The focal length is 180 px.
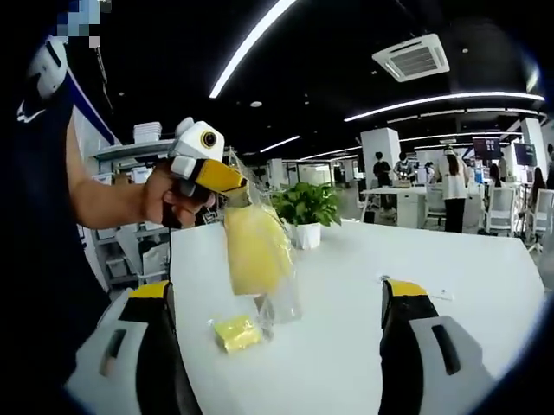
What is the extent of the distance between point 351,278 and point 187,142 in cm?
58.7

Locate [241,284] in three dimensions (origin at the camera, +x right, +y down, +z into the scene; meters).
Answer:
(-0.025, 0.057, 0.117)

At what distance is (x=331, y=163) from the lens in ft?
18.71

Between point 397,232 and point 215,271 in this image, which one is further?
point 397,232

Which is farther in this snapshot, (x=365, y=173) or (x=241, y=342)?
(x=365, y=173)

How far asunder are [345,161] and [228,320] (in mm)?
6146

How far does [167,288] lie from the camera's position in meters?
0.09

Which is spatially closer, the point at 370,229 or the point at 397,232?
the point at 397,232

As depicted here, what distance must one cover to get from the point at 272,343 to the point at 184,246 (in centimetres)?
97.2

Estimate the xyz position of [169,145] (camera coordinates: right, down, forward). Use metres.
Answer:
(-1.467, -0.780, 2.050)

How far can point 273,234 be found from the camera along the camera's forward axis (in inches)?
4.77

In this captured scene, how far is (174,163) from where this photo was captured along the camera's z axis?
0.18 metres

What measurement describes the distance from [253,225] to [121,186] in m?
0.27

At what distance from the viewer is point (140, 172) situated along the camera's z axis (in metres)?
1.77

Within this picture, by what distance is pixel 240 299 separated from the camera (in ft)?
1.63

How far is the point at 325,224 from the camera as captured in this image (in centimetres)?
80.3

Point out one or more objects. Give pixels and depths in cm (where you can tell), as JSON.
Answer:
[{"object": "white table", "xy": [363, 347], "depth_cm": 25.1}, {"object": "smaller yellow block", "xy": [236, 331], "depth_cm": 31.1}, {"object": "clear bag", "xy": [279, 295]}, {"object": "potted plant", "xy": [305, 207], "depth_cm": 78.2}, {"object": "long yellow silicone block", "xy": [254, 246], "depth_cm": 11.7}]

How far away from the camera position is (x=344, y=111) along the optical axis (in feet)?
12.54
